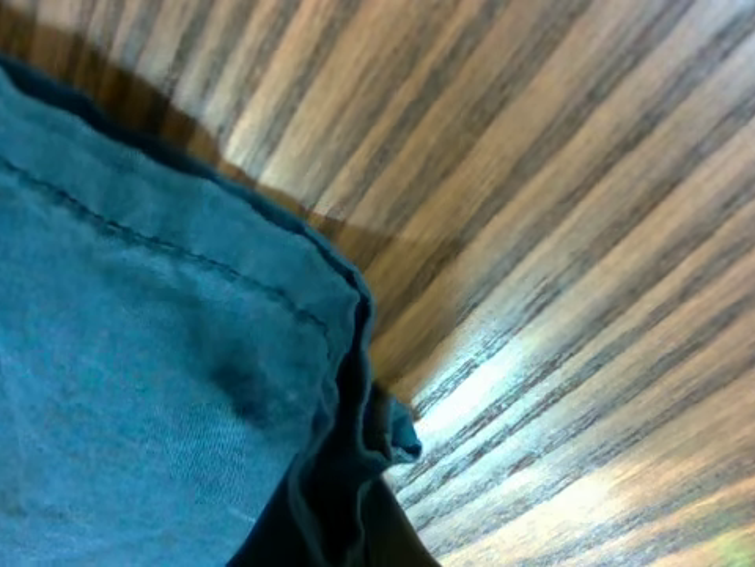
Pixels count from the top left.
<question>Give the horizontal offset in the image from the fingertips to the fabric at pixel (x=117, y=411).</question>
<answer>Left 4.0 cm</answer>
